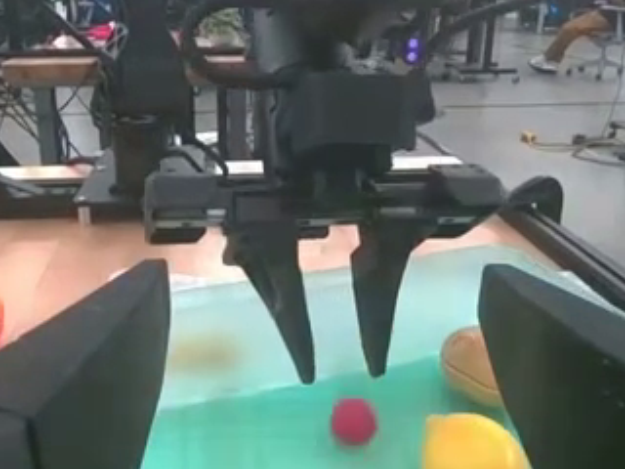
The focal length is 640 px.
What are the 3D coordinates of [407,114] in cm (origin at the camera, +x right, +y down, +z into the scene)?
(4.2, -5.5, 28.7)

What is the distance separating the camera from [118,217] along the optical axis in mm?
612

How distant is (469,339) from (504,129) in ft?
12.841

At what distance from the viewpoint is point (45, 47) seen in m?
1.850

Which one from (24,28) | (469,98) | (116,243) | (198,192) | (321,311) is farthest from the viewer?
(469,98)

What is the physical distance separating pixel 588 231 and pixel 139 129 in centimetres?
247.3

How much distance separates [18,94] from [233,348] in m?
1.722

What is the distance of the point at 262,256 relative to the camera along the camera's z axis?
0.304 meters

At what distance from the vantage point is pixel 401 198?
318 millimetres

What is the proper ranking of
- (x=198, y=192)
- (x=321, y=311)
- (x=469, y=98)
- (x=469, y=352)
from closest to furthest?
(x=198, y=192)
(x=469, y=352)
(x=321, y=311)
(x=469, y=98)

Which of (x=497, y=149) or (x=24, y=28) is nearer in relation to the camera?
(x=24, y=28)

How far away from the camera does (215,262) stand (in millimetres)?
532

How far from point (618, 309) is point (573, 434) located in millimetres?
421

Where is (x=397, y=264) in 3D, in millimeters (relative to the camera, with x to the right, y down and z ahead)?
(42, 15, 322)

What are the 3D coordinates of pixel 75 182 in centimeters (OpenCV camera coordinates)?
(-25.6, -5.6, 66.1)

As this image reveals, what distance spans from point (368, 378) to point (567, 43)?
5.088 metres

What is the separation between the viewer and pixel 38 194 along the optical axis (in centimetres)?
60.9

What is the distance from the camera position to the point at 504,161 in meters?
3.445

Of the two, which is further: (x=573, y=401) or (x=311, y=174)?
(x=311, y=174)

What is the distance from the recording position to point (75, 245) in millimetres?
558

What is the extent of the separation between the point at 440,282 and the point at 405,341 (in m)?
0.042

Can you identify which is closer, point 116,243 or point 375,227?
point 375,227

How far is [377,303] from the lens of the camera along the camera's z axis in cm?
32.0
